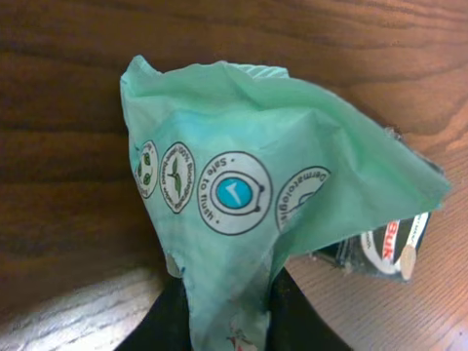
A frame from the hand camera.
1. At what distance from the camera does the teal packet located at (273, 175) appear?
I'd estimate 7.1 centimeters.
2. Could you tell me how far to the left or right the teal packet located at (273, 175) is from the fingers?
It's 1.1 centimeters to the right.
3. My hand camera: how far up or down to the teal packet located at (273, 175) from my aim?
Estimate: 4.1 centimeters up.
